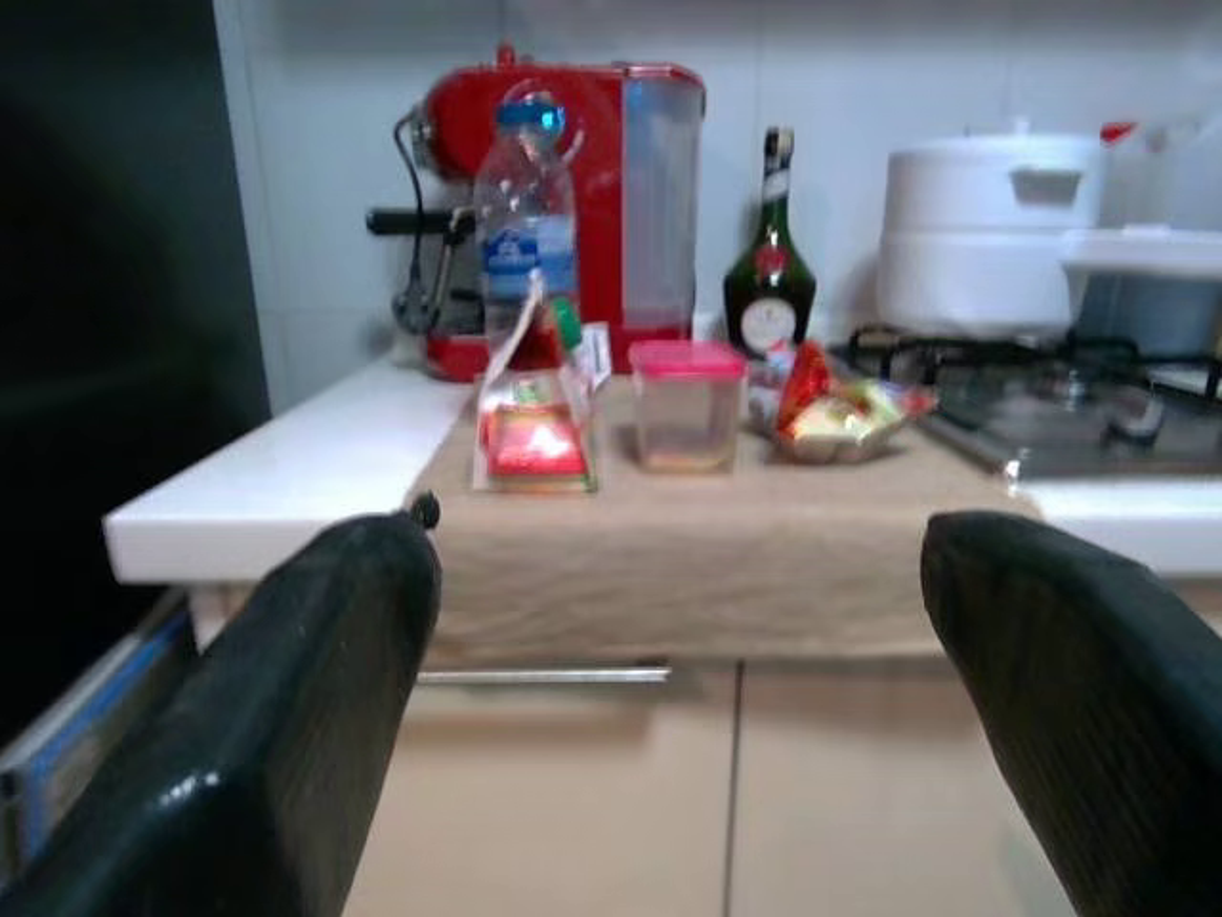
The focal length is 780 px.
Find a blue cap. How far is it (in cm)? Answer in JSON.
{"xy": [545, 115], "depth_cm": 47.5}
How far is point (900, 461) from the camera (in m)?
0.473
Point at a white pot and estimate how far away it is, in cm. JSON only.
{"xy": [961, 285], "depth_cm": 67.8}
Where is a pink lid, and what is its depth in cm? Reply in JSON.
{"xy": [655, 362], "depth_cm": 43.7}
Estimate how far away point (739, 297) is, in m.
0.802
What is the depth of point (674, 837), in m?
0.473
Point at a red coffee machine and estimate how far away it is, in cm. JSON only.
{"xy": [631, 144], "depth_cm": 66.0}
